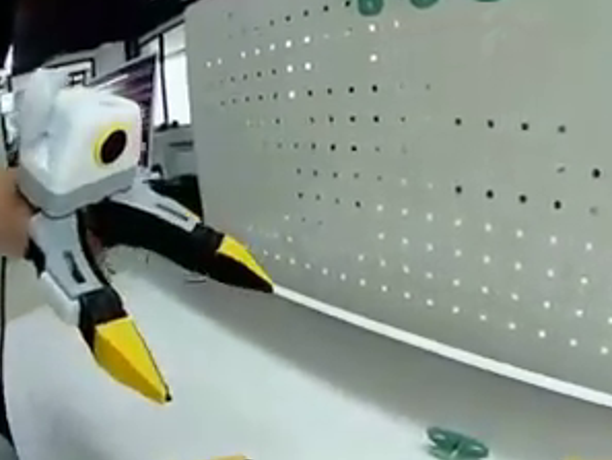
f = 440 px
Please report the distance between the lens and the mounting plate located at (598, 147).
22.7 cm
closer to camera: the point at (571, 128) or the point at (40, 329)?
the point at (571, 128)
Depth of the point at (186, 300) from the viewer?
54.9 cm
